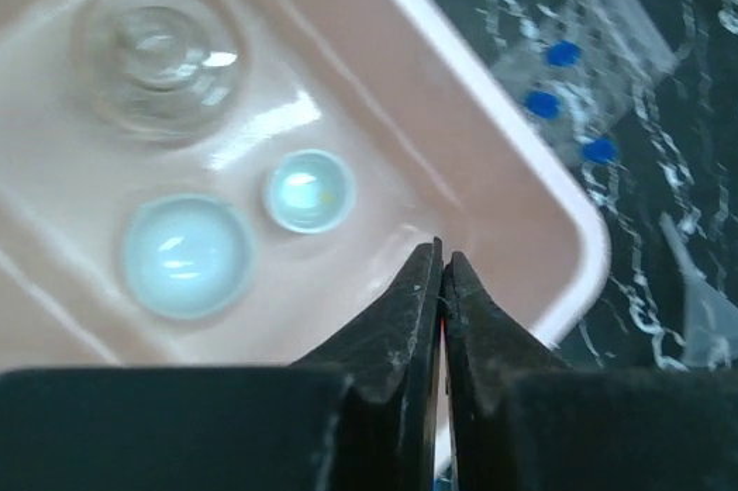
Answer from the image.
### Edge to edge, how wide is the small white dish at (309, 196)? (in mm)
45

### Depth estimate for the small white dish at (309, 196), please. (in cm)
33.1

